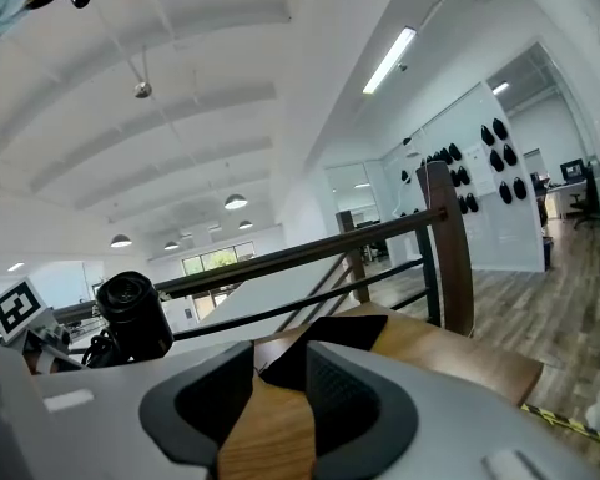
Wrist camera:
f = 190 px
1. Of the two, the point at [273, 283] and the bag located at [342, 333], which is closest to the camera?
The bag located at [342, 333].
